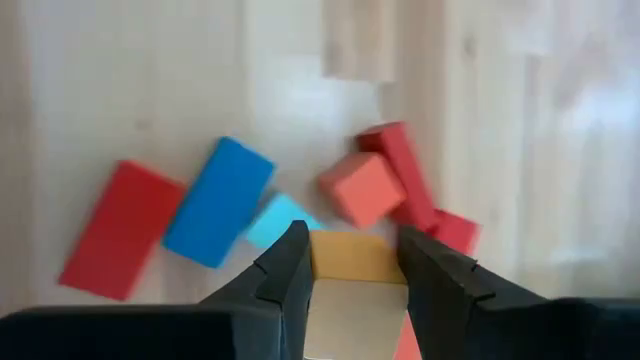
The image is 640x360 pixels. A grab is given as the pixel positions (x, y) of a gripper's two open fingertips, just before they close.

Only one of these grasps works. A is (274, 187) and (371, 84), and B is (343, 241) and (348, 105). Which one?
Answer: B

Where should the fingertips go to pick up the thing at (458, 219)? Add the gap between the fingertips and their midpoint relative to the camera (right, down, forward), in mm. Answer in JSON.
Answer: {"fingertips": [[345, 251], [427, 155]], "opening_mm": 77, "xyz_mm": [37, 12, 193]}

